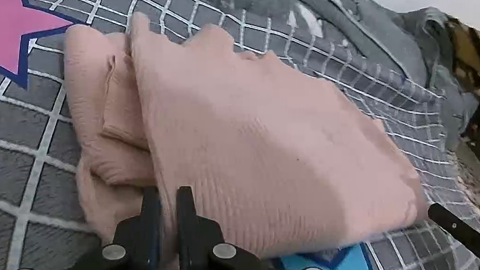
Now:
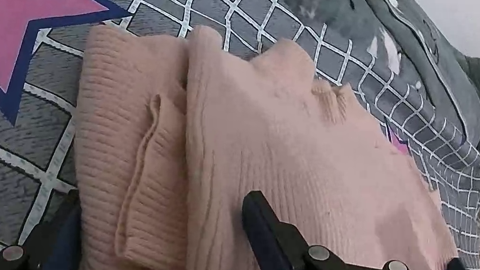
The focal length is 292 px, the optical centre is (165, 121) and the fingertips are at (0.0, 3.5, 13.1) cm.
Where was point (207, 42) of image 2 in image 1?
[142, 23]
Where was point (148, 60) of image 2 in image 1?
[105, 43]
